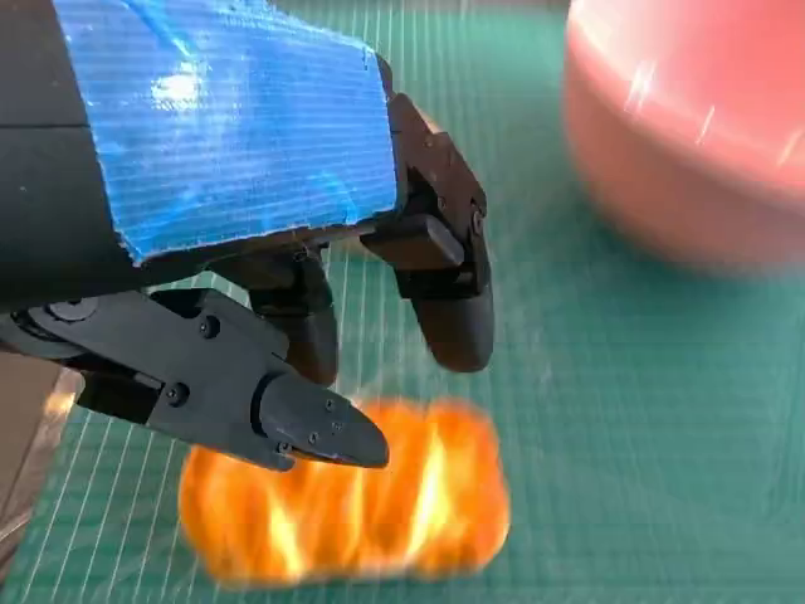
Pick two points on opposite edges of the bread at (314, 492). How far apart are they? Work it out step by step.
Actual size: about 10.9 cm
Opposite edges: (179, 500), (504, 483)
Size in the image = sqrt((504 - 179)^2 + (500 - 483)^2) = 325 px
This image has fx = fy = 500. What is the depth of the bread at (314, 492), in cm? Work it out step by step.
Depth = focal length * actual size / size in the image = 500 * 10.9 / 325 = 16.8 cm
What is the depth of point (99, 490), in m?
0.194
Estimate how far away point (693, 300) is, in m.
0.254
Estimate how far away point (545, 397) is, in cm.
22.2
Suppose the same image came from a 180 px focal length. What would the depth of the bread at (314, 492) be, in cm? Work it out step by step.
Depth = focal length * actual size / size in the image = 180 * 10.9 / 325 = 6.0 cm
